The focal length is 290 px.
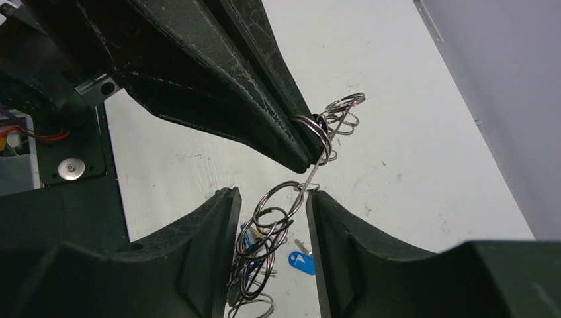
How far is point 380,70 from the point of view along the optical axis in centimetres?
59.2

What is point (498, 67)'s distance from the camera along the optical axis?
1.989 ft

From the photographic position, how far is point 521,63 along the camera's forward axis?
1.858ft

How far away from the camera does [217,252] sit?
0.11 metres

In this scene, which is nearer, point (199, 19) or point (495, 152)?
point (199, 19)

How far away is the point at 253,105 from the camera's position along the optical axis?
93 mm

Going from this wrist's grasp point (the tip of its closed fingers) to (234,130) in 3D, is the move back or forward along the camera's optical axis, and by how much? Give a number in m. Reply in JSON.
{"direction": "back", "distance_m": 0.038}

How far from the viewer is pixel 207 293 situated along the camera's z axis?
9.0cm

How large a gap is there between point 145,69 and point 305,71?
1.490 ft

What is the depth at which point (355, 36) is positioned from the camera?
0.60m

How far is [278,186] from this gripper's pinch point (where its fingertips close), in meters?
0.28

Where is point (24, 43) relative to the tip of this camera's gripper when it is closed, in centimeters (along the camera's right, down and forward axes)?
(-23.0, -12.4, 11.1)

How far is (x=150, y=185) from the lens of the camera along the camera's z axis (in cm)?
38.7

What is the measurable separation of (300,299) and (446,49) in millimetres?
662

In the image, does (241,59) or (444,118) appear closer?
(241,59)

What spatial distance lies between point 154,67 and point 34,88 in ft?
0.79

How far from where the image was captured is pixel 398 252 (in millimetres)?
68

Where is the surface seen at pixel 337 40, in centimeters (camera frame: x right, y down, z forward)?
(12.1, -24.2, 58.4)

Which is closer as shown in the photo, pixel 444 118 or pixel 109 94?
pixel 109 94

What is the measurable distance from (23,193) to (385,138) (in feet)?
1.79

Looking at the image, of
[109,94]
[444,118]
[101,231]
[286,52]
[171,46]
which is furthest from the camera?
[444,118]

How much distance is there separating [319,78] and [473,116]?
0.38 meters

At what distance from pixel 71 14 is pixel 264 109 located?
7.8cm

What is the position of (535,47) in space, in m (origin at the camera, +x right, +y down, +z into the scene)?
(0.491, -0.212, 0.542)

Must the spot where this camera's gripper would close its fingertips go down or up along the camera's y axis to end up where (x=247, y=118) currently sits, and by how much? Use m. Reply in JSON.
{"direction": "up", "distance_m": 0.032}

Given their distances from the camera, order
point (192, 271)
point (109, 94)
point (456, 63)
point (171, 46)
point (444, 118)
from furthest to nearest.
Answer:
point (456, 63)
point (444, 118)
point (109, 94)
point (171, 46)
point (192, 271)

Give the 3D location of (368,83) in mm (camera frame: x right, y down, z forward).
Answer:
(178, -149, 570)
